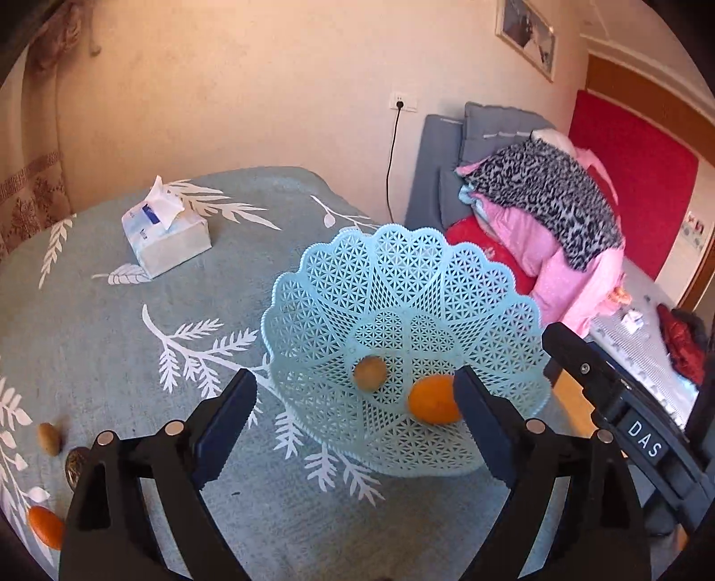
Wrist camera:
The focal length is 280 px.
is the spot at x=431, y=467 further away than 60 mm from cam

yes

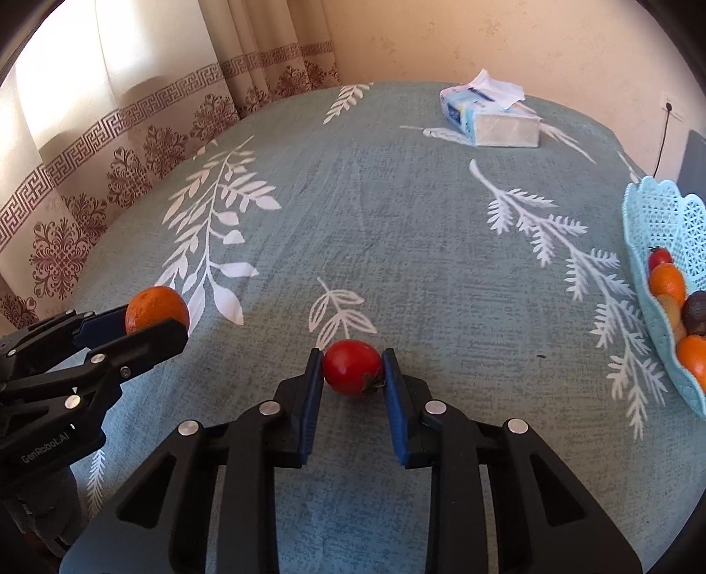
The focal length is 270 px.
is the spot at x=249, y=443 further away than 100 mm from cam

no

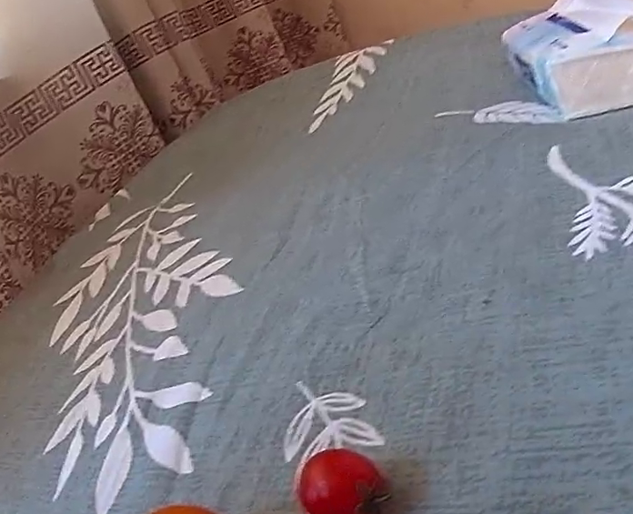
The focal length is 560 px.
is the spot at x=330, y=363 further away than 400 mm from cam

no

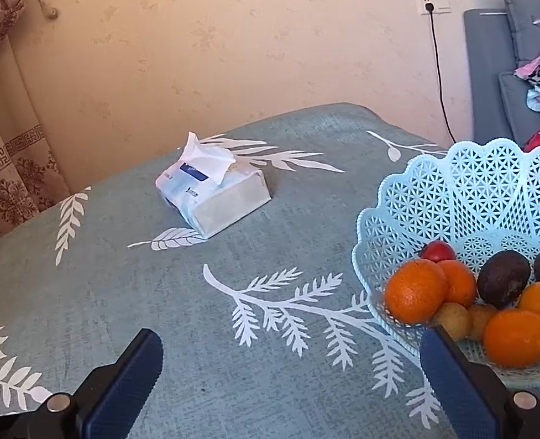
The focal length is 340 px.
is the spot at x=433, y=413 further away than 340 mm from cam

no

